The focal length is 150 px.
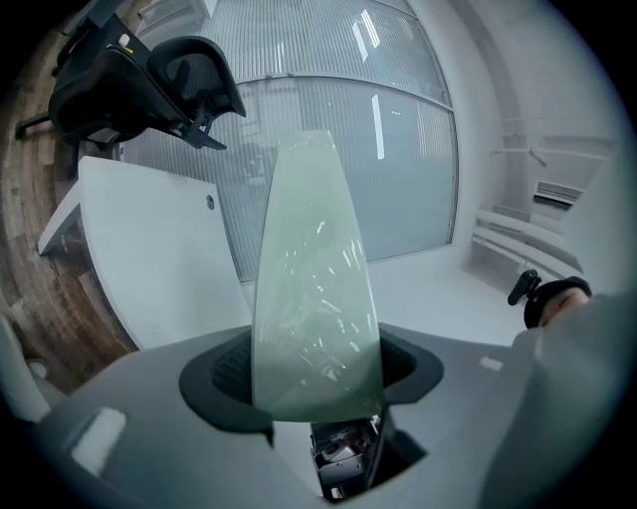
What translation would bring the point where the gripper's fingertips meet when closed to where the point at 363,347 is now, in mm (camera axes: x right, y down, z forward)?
(19, 2, -33)

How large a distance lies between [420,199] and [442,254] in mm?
552

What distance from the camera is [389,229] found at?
0.877 metres

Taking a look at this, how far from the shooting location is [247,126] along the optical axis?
55.0cm

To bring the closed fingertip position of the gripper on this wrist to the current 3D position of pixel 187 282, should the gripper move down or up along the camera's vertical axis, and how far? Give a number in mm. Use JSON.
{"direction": "down", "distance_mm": 32}

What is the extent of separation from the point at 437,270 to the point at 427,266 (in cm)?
16.3

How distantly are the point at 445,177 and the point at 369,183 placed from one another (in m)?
0.641

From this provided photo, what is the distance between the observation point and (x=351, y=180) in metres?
0.730

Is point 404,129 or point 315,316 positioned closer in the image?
point 315,316

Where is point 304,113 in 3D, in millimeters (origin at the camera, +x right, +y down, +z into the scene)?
(-62, -675, 569)

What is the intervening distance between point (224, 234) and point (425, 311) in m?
1.218

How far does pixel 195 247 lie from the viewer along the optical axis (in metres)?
0.426

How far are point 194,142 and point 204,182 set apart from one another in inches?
11.63

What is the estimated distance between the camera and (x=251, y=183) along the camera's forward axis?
658 mm

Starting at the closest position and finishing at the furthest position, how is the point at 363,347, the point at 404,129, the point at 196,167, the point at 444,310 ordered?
the point at 363,347, the point at 196,167, the point at 404,129, the point at 444,310

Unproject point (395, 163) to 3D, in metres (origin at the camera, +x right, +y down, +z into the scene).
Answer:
(0.449, -0.514, 0.726)

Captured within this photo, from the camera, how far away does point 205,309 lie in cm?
40.7

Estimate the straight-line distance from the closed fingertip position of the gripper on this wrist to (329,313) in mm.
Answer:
29

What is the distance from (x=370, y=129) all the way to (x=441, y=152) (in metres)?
0.570

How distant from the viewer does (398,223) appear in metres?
0.871

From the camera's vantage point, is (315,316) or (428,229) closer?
(315,316)

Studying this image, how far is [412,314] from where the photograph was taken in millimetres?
777

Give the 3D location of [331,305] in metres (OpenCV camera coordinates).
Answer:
(0.009, 0.032, 0.089)

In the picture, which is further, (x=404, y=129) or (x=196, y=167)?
(x=404, y=129)

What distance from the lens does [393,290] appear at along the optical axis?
100.1cm

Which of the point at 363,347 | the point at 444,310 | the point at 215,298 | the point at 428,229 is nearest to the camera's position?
the point at 363,347

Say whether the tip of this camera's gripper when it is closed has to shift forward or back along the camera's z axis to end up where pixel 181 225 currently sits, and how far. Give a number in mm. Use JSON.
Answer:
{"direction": "forward", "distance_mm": 253}
